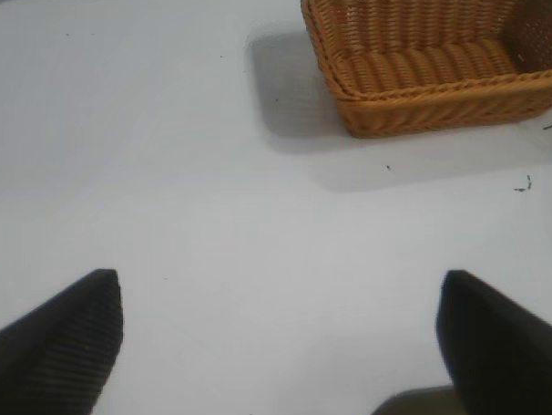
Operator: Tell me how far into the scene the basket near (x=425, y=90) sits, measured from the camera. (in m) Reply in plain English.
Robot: The basket near (x=425, y=90) appears at a camera distance of 0.369 m.
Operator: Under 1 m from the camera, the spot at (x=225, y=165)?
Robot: Yes.
